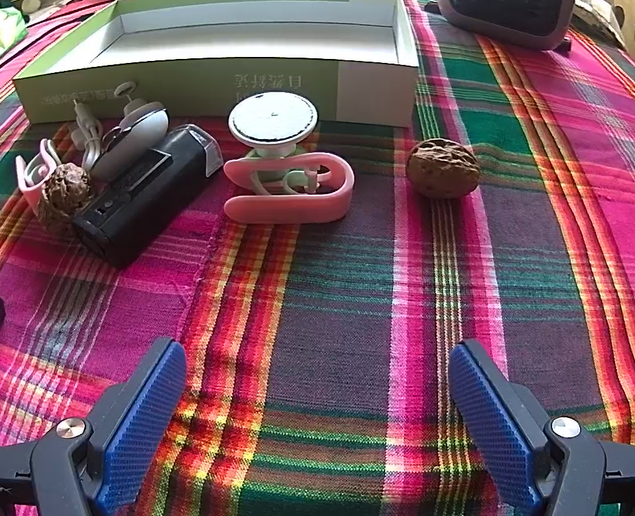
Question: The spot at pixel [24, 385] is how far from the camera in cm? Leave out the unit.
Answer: 11.1

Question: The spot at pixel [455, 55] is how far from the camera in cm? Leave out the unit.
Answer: 25.8

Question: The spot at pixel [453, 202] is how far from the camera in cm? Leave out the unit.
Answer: 16.4

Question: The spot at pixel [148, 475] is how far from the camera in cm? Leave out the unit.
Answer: 9.7

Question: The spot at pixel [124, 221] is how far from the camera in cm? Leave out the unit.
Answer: 13.6

